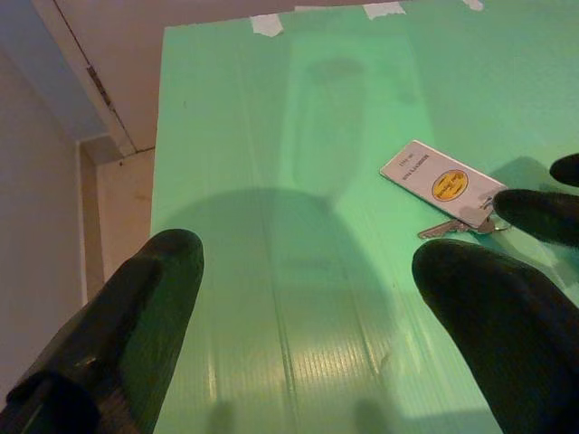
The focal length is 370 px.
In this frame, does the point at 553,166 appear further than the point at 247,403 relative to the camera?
Yes

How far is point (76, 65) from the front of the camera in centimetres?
75.9

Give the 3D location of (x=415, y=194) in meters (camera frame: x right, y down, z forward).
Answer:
(0.091, -0.017, 0.272)

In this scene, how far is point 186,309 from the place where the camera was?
90 millimetres

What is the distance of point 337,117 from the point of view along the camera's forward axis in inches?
12.53

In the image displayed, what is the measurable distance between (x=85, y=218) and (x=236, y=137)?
2.227 ft

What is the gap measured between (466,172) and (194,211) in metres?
0.207

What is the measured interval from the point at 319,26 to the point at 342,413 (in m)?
0.372

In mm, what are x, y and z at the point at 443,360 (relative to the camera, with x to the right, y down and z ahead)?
(84, 80, 204)

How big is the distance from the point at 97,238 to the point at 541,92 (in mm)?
871

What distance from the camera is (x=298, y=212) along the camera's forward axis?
0.265 m

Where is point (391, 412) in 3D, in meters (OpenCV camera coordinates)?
(0.051, 0.101, 0.189)

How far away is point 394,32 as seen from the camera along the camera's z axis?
1.275 feet

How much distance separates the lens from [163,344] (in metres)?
0.074

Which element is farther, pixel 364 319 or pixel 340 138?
pixel 340 138

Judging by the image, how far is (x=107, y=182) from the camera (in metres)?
0.922

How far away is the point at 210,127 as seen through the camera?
31.4 cm

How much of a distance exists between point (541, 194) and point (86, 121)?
928 mm

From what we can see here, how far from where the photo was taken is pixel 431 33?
0.387 metres

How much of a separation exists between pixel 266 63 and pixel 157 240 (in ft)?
1.032

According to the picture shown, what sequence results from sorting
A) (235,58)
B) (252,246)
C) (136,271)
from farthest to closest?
1. (235,58)
2. (252,246)
3. (136,271)

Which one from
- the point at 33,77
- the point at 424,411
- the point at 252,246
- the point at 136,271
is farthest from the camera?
the point at 33,77
